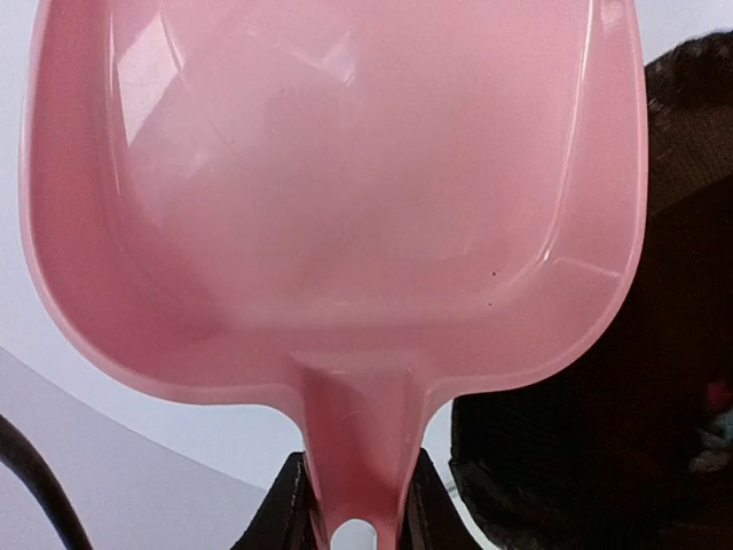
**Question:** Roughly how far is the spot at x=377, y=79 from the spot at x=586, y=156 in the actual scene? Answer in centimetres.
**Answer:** 5.8

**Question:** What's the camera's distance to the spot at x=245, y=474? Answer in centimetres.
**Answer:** 58.6

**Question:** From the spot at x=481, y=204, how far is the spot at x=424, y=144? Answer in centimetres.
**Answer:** 2.1

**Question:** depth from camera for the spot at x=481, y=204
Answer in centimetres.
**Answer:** 9.5

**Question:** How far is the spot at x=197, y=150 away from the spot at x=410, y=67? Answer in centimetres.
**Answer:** 5.7

